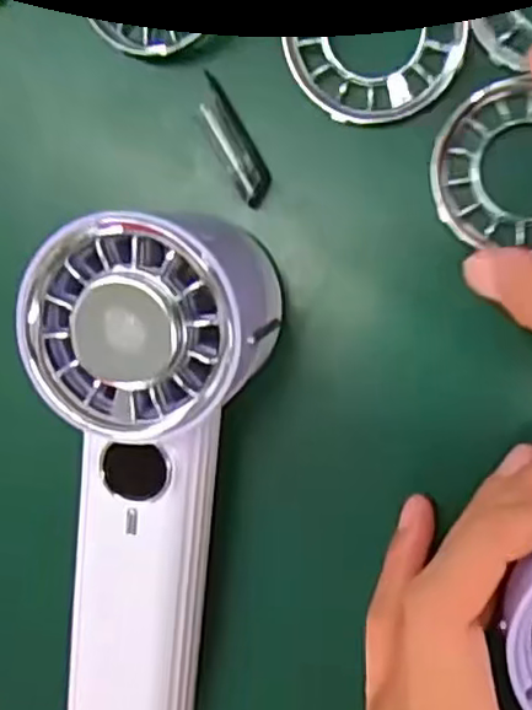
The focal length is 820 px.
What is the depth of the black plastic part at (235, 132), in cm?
27.8
